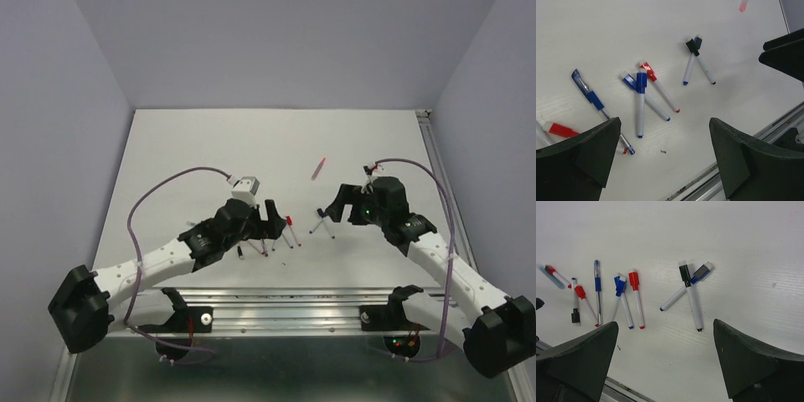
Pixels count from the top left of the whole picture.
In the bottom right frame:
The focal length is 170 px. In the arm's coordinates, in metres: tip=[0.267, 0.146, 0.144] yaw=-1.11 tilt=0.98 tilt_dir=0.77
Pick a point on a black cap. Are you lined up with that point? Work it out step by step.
Black cap: at (683, 271)
Going straight down, the gripper lands at: (700, 317)
Gap right in the image ≈ -0.019 m
Gap up in the image ≈ 0.071 m
Image right, in the arm's axes = (cos(yaw), sin(yaw)) = (cos(-1.11), sin(-1.11)) = (0.445, -0.896)
Image up, in the arm's axes = (-sin(yaw), cos(yaw)) = (0.896, 0.445)
Move = gap right · image right + gap up · image up = -0.019 · (0.445, -0.896) + 0.071 · (0.896, 0.445) = (0.055, 0.049) m
Goal = tip + move = (0.267, 0.146) + (0.055, 0.049) = (0.322, 0.195) m
Distance to move = √(0.055² + 0.049²) = 0.074 m
Lined up (within 0.02 m)? 0.074 ≥ 0.02, so no
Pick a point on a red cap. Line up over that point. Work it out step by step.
Red cap: at (633, 279)
Going straight down, the gripper lands at: (700, 317)
Gap right in the image ≈ -0.118 m
Gap up in the image ≈ 0.066 m
Image right, in the arm's axes = (cos(yaw), sin(yaw)) = (cos(-1.11), sin(-1.11)) = (0.445, -0.896)
Image up, in the arm's axes = (-sin(yaw), cos(yaw)) = (0.896, 0.445)
Move = gap right · image right + gap up · image up = -0.118 · (0.445, -0.896) + 0.066 · (0.896, 0.445) = (0.007, 0.135) m
Goal = tip + move = (0.267, 0.146) + (0.007, 0.135) = (0.274, 0.281) m
Distance to move = √(0.007² + 0.135²) = 0.135 m
Lined up before the move (within 0.02 m)? 0.135 ≥ 0.02, so no
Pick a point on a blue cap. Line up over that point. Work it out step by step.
Blue cap: at (702, 272)
Going straight down, the gripper lands at: (700, 317)
Gap right in the image ≈ 0.009 m
Gap up in the image ≈ 0.068 m
Image right, in the arm's axes = (cos(yaw), sin(yaw)) = (cos(-1.11), sin(-1.11)) = (0.445, -0.896)
Image up, in the arm's axes = (-sin(yaw), cos(yaw)) = (0.896, 0.445)
Move = gap right · image right + gap up · image up = 0.009 · (0.445, -0.896) + 0.068 · (0.896, 0.445) = (0.065, 0.022) m
Goal = tip + move = (0.267, 0.146) + (0.065, 0.022) = (0.332, 0.168) m
Distance to move = √(0.065² + 0.022²) = 0.069 m
Lined up before the move (within 0.02 m)? 0.069 ≥ 0.02, so no
